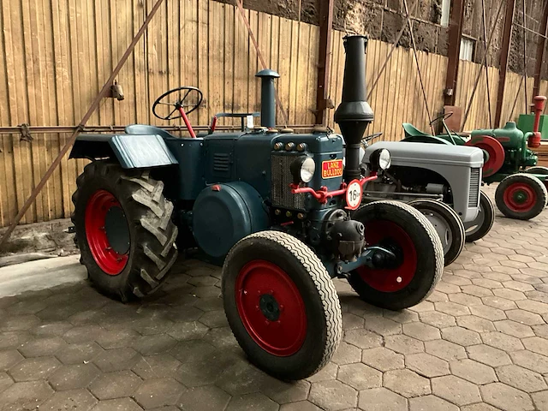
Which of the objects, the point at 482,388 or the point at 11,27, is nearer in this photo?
the point at 482,388

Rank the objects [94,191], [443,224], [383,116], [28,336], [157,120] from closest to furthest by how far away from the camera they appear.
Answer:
[28,336] → [94,191] → [443,224] → [157,120] → [383,116]

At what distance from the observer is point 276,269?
211 cm

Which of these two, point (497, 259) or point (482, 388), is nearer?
point (482, 388)

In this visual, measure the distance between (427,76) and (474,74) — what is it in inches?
103

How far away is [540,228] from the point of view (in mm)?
5574

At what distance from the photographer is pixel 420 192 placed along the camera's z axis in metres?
4.27

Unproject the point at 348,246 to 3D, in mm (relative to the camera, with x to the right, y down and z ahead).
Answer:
(417, 226, 2408)

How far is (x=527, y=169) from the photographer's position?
6.49m

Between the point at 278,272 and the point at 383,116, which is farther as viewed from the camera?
the point at 383,116

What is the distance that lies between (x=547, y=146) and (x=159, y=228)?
7296 millimetres

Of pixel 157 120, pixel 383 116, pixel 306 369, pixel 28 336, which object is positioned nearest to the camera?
pixel 306 369

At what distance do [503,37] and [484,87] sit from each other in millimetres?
1515

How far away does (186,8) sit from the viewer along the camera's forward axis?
15.4 ft

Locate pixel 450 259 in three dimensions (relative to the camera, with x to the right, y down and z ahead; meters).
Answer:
(1.52, 0.46, 3.73)

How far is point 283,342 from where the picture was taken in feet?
7.07

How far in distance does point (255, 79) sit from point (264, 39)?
0.52m

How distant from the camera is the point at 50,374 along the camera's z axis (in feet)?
7.11

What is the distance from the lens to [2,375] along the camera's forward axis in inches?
84.5

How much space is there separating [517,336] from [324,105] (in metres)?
4.47

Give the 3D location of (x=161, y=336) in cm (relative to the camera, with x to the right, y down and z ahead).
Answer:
(-67, 78, 257)

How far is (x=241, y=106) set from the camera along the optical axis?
18.0 feet

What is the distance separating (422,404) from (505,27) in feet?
39.9
